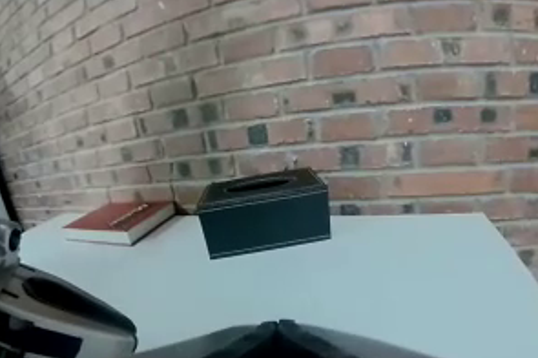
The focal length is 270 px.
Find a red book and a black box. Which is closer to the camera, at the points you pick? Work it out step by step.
Red book: at (119, 225), depth: about 53.2 cm
Black box: at (269, 210), depth: about 40.9 cm
Comparison: 40.9 < 53.2
Answer: black box
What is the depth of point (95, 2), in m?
0.527
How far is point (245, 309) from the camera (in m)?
0.312
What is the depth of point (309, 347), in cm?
8.6
